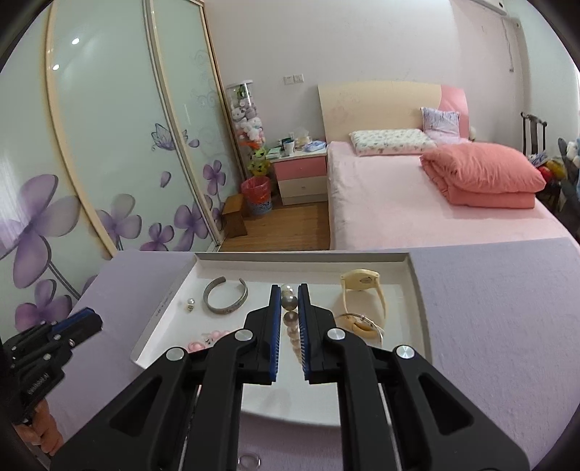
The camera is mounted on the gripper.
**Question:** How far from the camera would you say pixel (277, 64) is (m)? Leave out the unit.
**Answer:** 1.58

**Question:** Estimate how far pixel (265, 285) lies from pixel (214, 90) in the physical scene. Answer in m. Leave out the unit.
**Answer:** 2.03

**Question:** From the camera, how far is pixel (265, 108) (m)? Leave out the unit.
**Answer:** 1.85

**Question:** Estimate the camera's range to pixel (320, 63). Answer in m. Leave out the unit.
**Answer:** 1.53

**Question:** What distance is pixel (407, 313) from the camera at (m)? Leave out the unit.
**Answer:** 0.22

